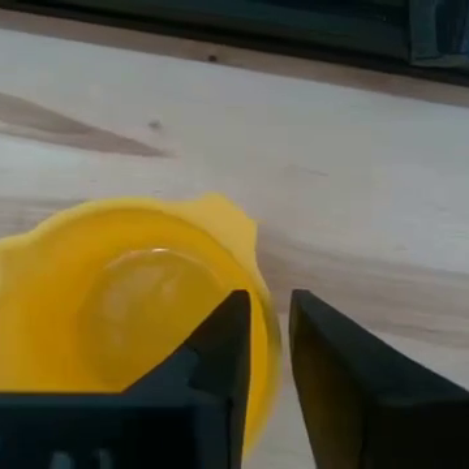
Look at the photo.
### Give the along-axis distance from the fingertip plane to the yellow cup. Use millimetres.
approx. 24 mm

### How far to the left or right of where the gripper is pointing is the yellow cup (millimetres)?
left by 47 mm

